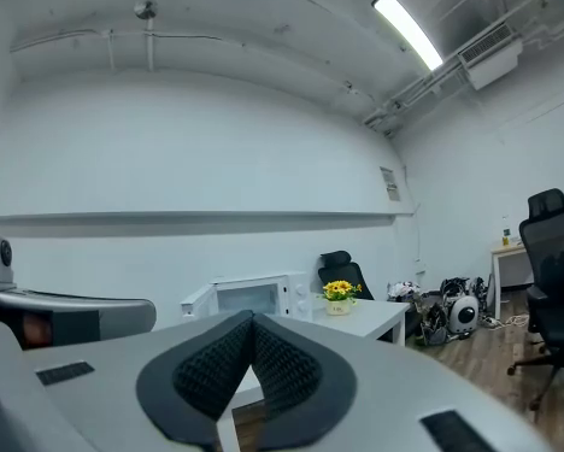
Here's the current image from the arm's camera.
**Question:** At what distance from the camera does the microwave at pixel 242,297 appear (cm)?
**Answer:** 100.6 cm

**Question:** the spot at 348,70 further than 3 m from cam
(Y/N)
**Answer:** N

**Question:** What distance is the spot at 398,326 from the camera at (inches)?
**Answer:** 32.3 in

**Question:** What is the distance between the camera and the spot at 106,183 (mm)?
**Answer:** 930 mm

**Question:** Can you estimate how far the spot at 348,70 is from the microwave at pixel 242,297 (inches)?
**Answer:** 114.1 in

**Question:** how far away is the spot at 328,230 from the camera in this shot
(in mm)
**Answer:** 2005 mm

